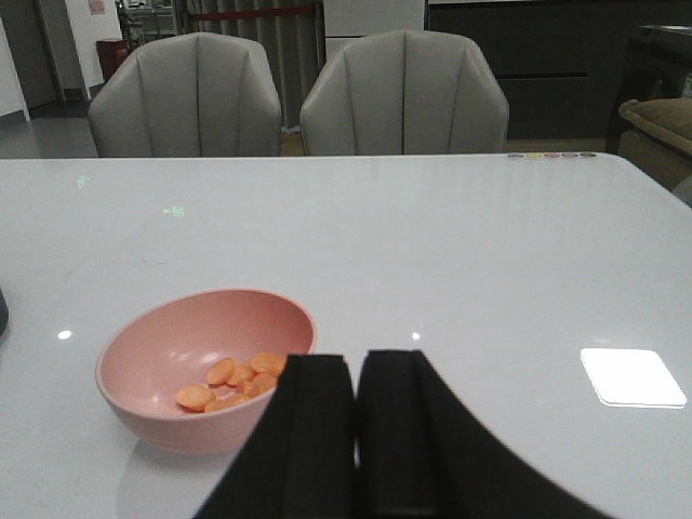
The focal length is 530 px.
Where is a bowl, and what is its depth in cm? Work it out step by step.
Pixel: (164, 351)
Edge pixels: (141, 438), (253, 289)
Size in pixels = sqrt((253 - 141)^2 + (438 - 289)^2) = 186 px
Actual size ≈ 13.0 cm
Distance from the camera = focal length * actual size / size in pixels = 530 * 13.0 / 186 = 37.0 cm
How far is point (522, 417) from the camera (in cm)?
34.7
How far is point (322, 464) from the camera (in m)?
0.081
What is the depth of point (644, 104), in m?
1.452
